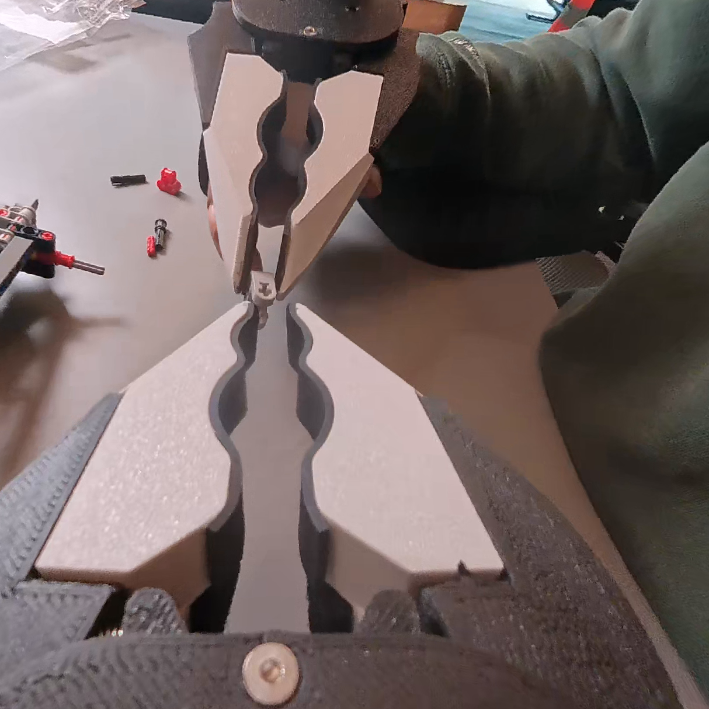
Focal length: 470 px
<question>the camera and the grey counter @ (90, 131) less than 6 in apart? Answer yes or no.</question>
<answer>no</answer>
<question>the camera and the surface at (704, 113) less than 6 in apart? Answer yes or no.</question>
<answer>no</answer>
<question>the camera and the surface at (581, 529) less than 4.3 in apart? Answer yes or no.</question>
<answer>no</answer>
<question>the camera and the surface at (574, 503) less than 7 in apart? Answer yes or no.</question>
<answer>no</answer>
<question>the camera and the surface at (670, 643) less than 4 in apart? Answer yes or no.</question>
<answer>no</answer>
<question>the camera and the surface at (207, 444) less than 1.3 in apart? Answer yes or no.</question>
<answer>no</answer>
